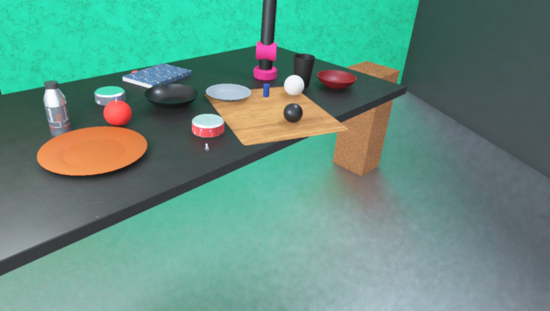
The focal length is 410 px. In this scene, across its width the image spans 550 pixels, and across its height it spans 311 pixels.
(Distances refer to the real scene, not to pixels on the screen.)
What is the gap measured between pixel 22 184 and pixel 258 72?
2.852 feet

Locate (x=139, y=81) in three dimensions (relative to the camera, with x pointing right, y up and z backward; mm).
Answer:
(-453, 247, -1354)

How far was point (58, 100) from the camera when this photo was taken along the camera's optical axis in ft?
3.21

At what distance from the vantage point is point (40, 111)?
1.14 metres

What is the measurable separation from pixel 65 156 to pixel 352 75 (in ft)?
3.28

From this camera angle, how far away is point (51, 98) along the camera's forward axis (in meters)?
0.97

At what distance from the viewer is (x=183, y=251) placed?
6.602ft

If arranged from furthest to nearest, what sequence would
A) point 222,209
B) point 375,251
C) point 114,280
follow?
point 222,209
point 375,251
point 114,280

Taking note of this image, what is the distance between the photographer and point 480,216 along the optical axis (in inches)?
96.00

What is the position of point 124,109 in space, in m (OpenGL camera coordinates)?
(-0.394, 0.121, -1.063)

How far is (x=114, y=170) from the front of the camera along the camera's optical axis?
87.5 centimetres

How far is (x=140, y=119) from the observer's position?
113.4 cm

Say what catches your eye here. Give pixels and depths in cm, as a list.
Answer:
- bowl (171, 95): 128.5 cm
- bottle (56, 109): 98.3 cm
- can (109, 95): 118.0 cm
- plate (228, 92): 134.9 cm

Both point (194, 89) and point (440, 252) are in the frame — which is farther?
point (440, 252)

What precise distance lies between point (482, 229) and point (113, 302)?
197.5cm

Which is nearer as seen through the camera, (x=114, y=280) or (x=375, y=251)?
(x=114, y=280)

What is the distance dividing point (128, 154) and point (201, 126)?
196 millimetres

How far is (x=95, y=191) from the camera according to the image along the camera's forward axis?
0.83 metres
